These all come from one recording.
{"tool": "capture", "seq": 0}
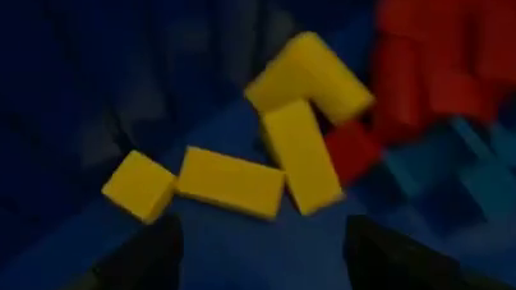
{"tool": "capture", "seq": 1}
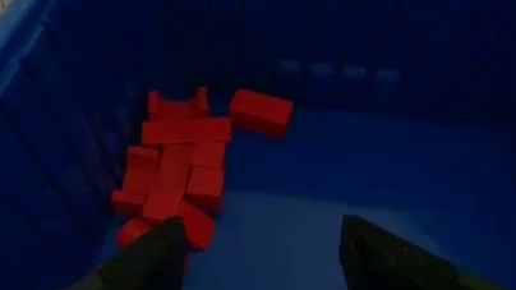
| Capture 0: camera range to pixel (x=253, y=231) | 25 cm |
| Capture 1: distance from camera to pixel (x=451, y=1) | 30 cm |
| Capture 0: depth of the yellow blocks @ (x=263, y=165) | 27 cm |
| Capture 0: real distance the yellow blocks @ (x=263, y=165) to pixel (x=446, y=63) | 14 cm |
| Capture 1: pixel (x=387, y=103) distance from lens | 38 cm |
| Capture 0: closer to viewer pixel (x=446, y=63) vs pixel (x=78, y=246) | pixel (x=78, y=246) |
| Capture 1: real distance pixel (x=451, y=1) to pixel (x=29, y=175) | 30 cm |
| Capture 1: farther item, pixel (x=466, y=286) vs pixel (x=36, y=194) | pixel (x=36, y=194) |
